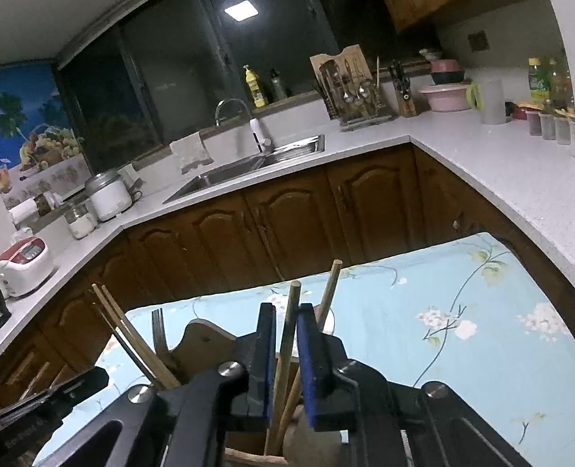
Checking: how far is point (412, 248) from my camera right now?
1.237m or so.

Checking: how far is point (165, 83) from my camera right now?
1.693m or so.

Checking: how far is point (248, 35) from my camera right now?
1.503m or so.

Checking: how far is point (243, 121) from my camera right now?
1.599m or so.

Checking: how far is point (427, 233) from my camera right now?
1.164m or so.

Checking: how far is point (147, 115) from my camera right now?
1.788m or so.

